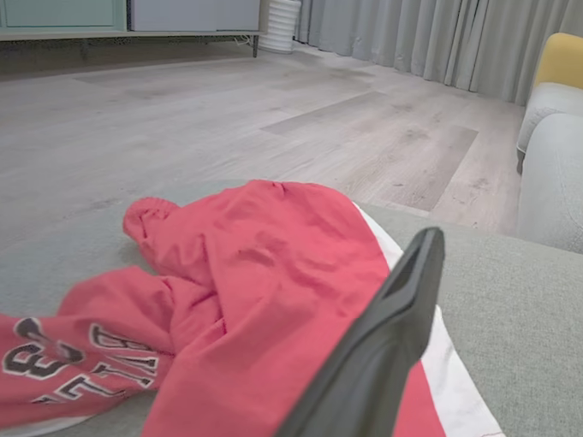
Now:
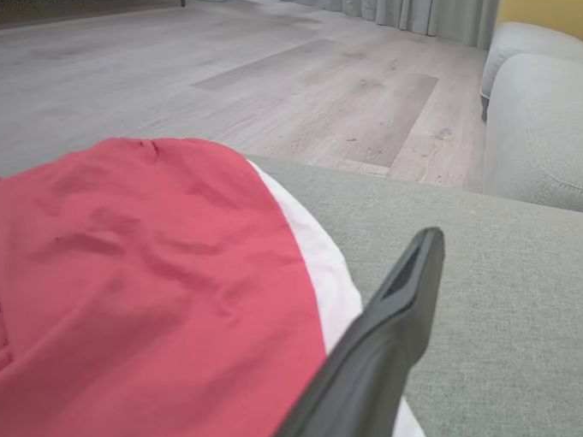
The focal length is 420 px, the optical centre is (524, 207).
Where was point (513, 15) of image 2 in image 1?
[550, 77]
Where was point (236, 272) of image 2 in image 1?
[349, 285]
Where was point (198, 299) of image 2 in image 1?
[325, 302]
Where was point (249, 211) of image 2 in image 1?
[353, 241]
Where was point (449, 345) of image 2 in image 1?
[504, 353]
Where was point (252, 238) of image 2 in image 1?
[356, 261]
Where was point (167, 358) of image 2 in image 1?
[312, 339]
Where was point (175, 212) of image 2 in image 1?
[303, 238]
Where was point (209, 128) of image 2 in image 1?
[274, 168]
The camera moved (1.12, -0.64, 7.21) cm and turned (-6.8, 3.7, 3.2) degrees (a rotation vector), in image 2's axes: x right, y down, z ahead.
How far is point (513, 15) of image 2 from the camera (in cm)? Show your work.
Same point in image 1: (550, 77)
Lens distortion: small
Corrected for the turn = (550, 77) rotated by (6.8, -3.7, -3.2) degrees = (514, 20)
Disparity in y = 20 - 15 = 5 px, too small to triangulate
Depth by eye ≈ 260.9 cm
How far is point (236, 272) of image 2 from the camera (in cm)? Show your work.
Same point in image 1: (349, 285)
Lens distortion: small
Corrected for the turn = (349, 285) rotated by (6.8, -3.7, -3.2) degrees = (323, 246)
Disparity in x = 323 - 236 = 87 px
Pixels from centre = 323 - 524 = -201 px
Depth = (focal length × move right - pixels from centre × move ahead) / disparity = (420 × 1.12 - (-201) × 7.21) / 87 = (470.4 - (-1449.21)) / 87 = 1919.61 / 87 = 22.1 cm
